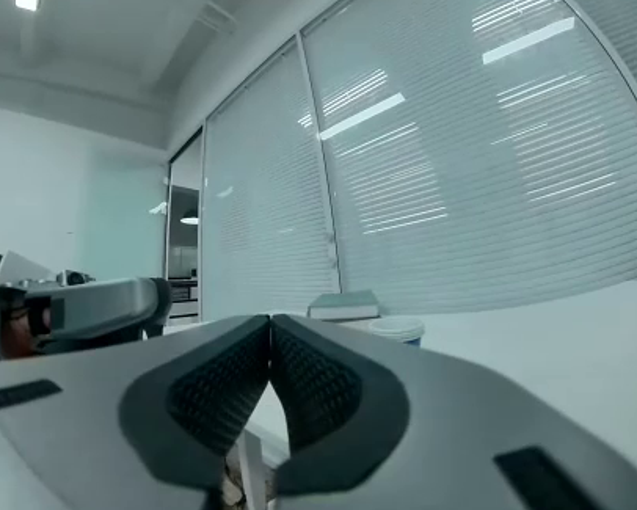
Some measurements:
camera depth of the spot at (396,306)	80.3 cm
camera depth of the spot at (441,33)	60.6 cm
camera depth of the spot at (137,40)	132.9 cm
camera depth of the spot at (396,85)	74.3 cm
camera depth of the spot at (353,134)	86.7 cm
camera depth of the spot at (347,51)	84.4 cm
